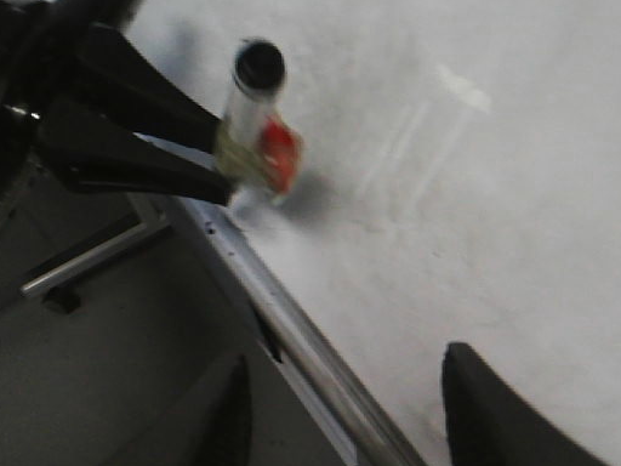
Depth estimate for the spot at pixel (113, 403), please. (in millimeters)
Approx. 1276 mm.

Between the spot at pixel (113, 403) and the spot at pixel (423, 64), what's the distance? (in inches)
Approx. 48 in.

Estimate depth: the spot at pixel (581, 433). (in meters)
Approx. 0.20 m.

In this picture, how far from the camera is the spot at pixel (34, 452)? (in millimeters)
Approx. 1264 mm.

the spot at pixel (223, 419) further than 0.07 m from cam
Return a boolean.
True

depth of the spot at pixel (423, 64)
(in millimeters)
Approx. 237 mm.

